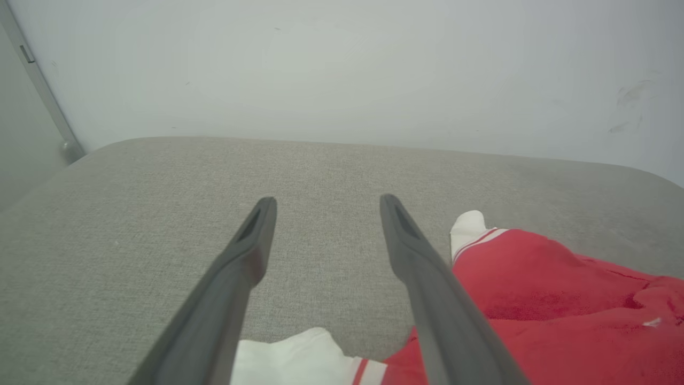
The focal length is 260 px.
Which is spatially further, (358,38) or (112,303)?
(358,38)

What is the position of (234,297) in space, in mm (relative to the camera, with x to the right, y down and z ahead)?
(-27, 30, 67)

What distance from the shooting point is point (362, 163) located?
41.0 cm

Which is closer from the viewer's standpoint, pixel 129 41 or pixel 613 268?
pixel 613 268

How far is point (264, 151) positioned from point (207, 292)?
392 millimetres

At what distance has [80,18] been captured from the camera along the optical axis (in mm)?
503

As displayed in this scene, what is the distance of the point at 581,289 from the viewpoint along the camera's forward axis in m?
0.20

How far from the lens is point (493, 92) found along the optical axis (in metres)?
0.59

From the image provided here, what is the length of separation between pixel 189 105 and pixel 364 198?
51.8 centimetres

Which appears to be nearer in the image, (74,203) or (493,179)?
(74,203)

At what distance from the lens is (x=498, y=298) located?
0.21 metres

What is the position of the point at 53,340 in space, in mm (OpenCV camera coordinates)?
(-214, 118, 180)

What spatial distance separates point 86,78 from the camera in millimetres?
572

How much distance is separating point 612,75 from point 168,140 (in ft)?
3.14

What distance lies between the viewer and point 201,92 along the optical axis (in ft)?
1.94

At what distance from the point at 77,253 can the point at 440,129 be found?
0.67 metres

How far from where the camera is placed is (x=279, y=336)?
19.5 centimetres

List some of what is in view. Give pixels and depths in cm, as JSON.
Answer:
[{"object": "red fabric", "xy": [535, 300], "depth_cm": 20.3}]
